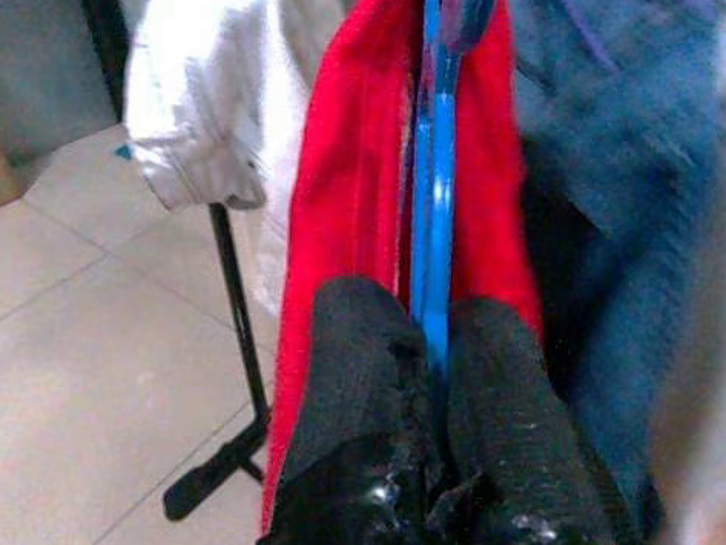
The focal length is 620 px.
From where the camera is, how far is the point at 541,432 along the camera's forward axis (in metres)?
0.065

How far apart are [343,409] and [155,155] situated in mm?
444

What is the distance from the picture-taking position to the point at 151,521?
0.899m

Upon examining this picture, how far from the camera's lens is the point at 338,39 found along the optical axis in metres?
0.132

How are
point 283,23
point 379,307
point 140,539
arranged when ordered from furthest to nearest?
point 140,539 → point 283,23 → point 379,307

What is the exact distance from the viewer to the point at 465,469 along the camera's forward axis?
0.064 metres

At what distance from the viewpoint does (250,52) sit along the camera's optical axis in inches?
15.34

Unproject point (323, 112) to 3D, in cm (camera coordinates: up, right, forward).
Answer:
(3.4, -0.9, 13.3)

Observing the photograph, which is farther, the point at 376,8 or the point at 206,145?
the point at 206,145

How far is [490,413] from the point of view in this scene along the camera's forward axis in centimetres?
6.7

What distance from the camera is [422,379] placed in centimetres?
6.9

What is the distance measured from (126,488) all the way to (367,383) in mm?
989

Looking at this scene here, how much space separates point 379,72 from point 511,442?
0.297 ft

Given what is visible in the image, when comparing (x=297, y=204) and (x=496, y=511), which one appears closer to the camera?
(x=496, y=511)

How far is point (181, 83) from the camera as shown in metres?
0.425

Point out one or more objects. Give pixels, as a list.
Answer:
- blue hanger (432,172)

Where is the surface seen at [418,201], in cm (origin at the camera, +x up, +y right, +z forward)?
(1.4, 1.1, 12.3)

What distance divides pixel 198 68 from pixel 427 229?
354 millimetres
